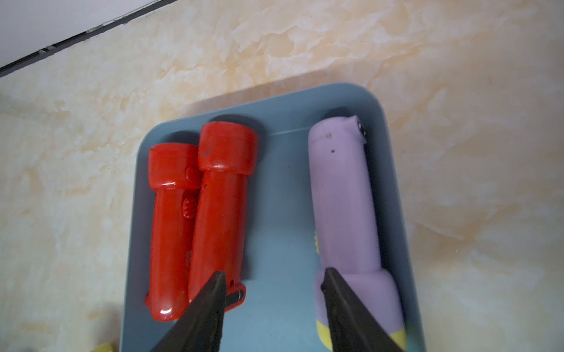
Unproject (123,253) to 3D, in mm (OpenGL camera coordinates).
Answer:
(-155, -79, -202)

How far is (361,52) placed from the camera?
0.162 metres

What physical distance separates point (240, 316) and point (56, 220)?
25.9 centimetres

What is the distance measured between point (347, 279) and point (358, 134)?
0.075 metres

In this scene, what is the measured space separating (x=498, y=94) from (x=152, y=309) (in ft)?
0.897

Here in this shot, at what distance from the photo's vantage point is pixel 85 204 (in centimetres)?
23.0

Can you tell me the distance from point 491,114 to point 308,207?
132 millimetres

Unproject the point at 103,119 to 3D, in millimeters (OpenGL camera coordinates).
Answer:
(-216, 60, -248)

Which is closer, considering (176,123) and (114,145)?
(176,123)

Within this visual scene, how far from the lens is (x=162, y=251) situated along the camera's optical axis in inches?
5.67

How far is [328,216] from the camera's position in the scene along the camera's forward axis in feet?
0.372

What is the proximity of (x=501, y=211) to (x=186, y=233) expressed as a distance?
0.207 meters

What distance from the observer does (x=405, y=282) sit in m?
0.102

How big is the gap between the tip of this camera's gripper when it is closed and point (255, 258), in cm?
6.6

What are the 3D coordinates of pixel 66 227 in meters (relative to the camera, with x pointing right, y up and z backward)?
(-0.248, -0.063, -0.234)

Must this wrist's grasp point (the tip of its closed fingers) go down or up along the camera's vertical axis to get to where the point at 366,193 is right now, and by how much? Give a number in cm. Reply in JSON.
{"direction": "up", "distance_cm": 3.9}

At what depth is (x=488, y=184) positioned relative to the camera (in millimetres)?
123

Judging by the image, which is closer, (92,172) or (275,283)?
(275,283)

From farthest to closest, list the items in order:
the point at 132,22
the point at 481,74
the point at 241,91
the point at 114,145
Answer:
the point at 132,22 > the point at 114,145 > the point at 241,91 > the point at 481,74

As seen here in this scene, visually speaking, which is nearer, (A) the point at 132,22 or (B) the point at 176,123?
(B) the point at 176,123

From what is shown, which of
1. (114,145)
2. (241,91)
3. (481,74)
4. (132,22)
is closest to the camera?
(481,74)

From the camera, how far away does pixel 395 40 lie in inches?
6.12

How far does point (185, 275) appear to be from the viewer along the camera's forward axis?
5.68 inches

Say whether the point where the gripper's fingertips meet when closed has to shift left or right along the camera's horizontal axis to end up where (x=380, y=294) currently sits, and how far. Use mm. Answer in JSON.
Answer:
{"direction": "right", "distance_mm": 52}

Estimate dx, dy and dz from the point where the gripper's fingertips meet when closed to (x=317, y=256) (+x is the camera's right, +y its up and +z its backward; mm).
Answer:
(30, -8, -49)

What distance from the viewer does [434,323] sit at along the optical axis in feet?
0.394

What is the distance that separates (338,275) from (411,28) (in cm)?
17.9
